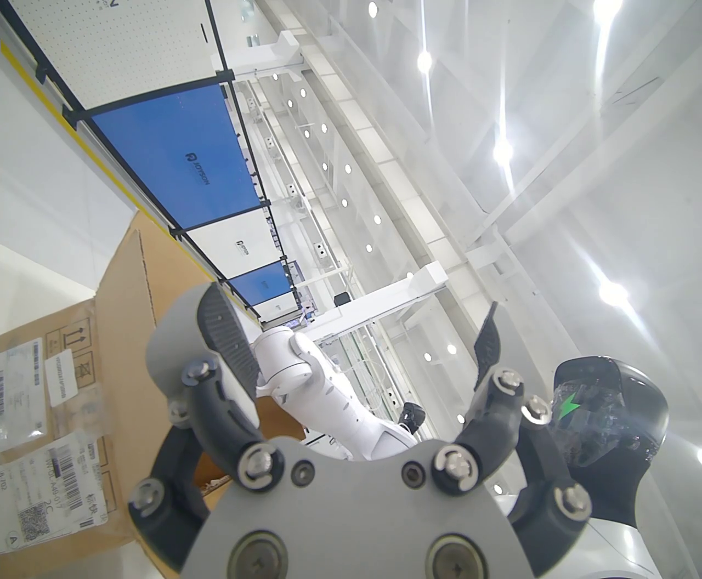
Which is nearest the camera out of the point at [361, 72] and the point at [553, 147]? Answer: the point at [553, 147]
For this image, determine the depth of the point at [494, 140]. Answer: approximately 4.62 metres
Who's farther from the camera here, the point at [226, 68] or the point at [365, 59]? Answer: the point at [365, 59]
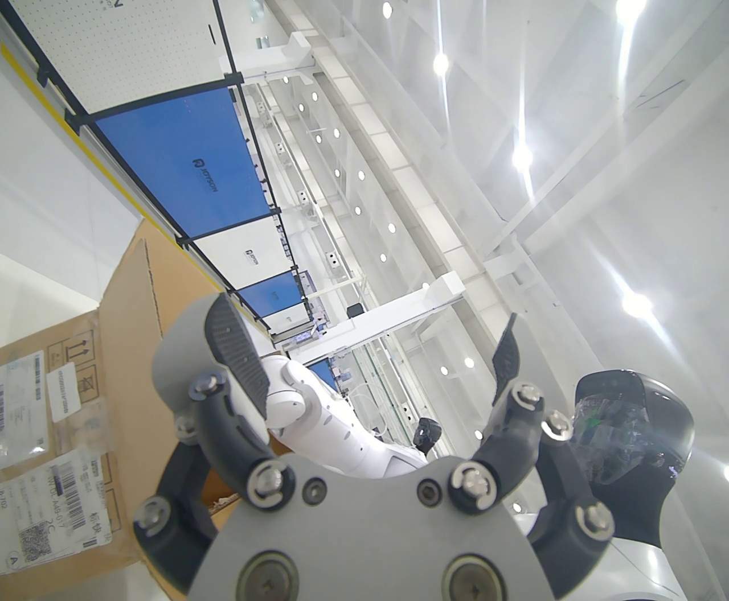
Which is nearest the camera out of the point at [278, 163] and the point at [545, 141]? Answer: the point at [545, 141]
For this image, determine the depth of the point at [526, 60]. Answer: approximately 3.91 metres
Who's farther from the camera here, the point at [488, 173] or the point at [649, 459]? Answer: the point at [488, 173]
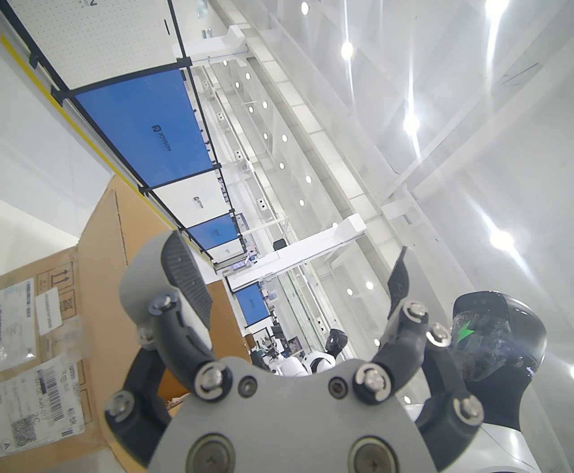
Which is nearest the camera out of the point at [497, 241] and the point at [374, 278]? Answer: the point at [497, 241]
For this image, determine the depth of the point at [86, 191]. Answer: approximately 1.70 metres
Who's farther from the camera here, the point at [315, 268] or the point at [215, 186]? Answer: the point at [315, 268]
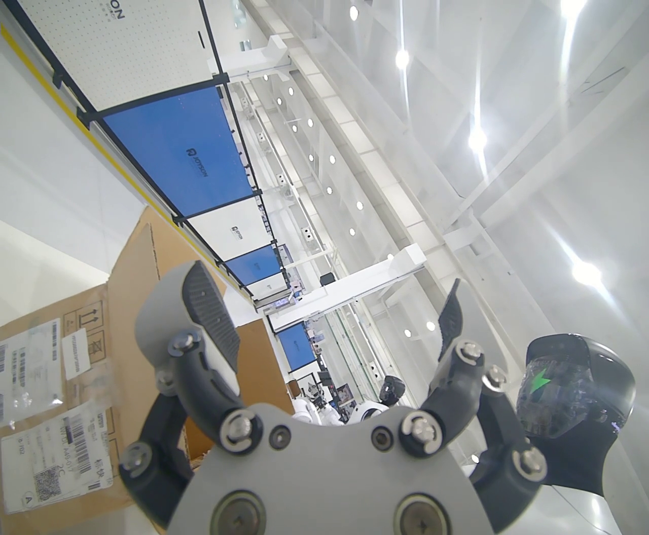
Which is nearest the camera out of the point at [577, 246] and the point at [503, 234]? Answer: the point at [577, 246]
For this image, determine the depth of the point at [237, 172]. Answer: approximately 2.85 metres
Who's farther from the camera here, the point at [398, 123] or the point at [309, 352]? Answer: the point at [309, 352]
